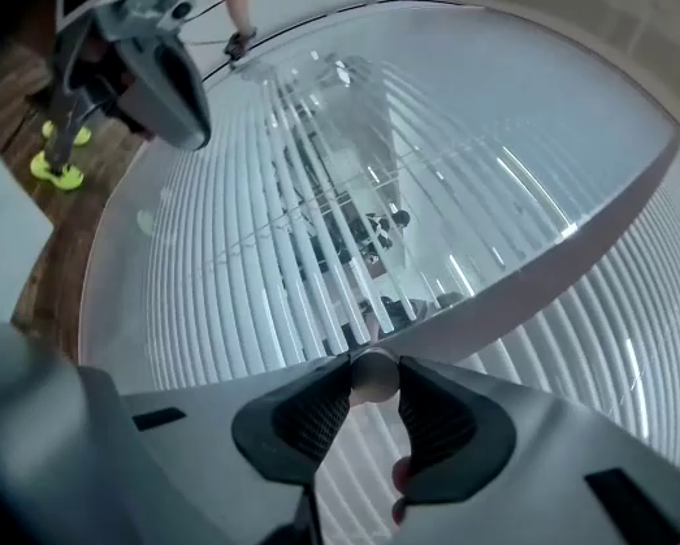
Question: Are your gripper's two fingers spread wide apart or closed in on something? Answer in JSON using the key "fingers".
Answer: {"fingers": "closed in on something"}

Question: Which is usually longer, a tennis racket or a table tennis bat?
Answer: A tennis racket is usually longer than a table tennis bat.

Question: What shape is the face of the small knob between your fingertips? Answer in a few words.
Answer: Round, like a disc

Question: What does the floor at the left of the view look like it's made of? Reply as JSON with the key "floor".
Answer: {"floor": "dark brown wood"}

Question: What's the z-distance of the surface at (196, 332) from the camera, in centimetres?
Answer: ~19.4 centimetres

